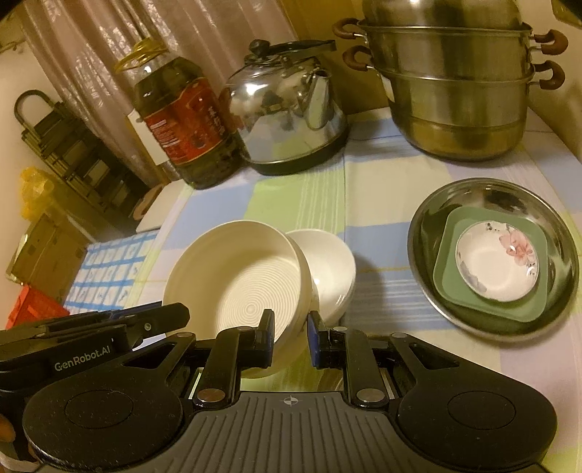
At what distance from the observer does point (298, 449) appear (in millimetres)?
41

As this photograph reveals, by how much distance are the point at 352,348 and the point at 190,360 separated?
0.176ft

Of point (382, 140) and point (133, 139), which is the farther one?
point (133, 139)

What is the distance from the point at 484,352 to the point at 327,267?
0.628 ft

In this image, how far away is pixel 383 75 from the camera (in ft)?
1.109

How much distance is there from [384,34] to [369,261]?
1.032ft

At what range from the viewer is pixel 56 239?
112.7 cm

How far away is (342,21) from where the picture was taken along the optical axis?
13.84 inches

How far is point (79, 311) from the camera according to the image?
3.313 ft

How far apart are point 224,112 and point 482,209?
453 millimetres

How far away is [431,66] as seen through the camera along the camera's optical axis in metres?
0.253

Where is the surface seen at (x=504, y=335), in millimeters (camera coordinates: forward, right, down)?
(175, 190, 75)

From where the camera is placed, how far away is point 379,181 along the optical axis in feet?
1.301

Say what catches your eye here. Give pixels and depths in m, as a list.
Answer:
- small dish [497, 267]: 0.235 m
- white bowl [329, 266]: 0.288 m
- square plate [451, 287]: 0.249 m
- basin [429, 226]: 0.283 m
- tilted bowl [236, 277]: 0.210 m

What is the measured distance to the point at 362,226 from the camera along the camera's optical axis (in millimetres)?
355

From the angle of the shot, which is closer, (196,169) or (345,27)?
(345,27)

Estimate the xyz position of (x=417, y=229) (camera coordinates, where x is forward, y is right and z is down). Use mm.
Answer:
(277, 142, -24)

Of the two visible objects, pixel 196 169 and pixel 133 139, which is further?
pixel 133 139
